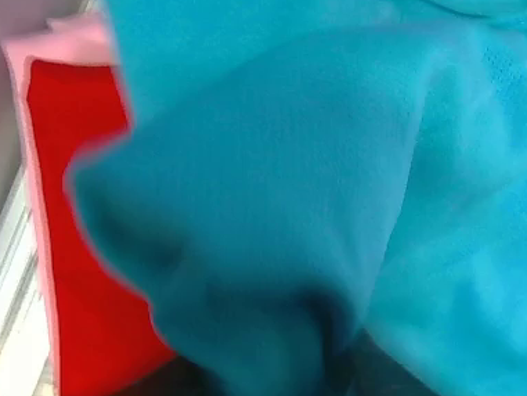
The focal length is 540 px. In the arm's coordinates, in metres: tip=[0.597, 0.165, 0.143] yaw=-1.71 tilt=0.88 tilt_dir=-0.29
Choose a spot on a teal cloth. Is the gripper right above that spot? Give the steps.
Teal cloth: pixel (389, 158)
Going straight down, the gripper lands at: (296, 312)
Error right in the image ≈ 0.036 m
Error up in the image ≈ 0.048 m
Image right, in the arm's axes = (cos(yaw), sin(yaw)) = (cos(-1.71), sin(-1.71)) = (-0.139, -0.990)
Image up, in the arm's axes = (-sin(yaw), cos(yaw)) = (0.990, -0.139)
Move = error right × image right + error up × image up = 0.036 × (-0.139, -0.990) + 0.048 × (0.990, -0.139) = (0.043, -0.042) m
Target = tip + move = (0.597, 0.165) + (0.043, -0.042) = (0.640, 0.123) m
Length of the move = √(0.043² + (-0.042)²) = 0.060 m
Lined up (within 0.02 m)? 0.060 ≥ 0.02, so no
